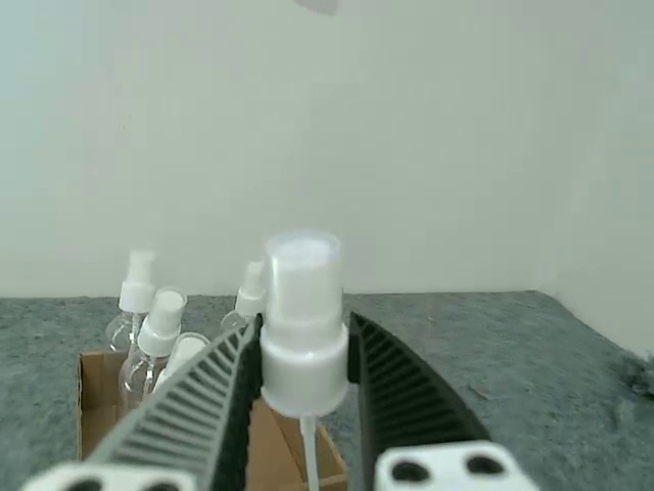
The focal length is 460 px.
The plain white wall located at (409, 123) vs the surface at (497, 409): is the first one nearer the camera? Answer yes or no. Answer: no
